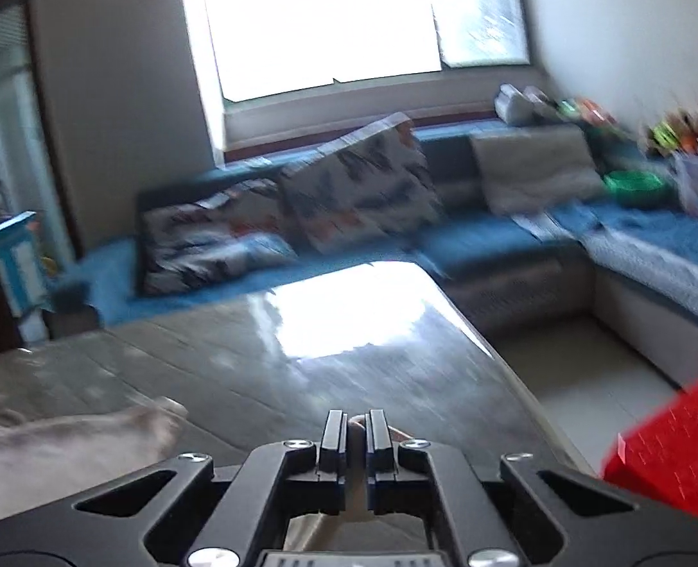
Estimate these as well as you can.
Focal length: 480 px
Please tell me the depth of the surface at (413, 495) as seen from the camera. I'd say 0.09 m.
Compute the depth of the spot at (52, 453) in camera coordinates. It's roughly 0.36 m from the lens.
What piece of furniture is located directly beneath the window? A blue sofa
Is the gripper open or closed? The gripper appears to be closed, or very nearly so.
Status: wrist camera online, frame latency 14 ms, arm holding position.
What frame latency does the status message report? 14 ms
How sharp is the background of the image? The background is noticeably blurred, apparently owing to camera motion.
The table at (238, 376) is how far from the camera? Maybe 0.45 m.
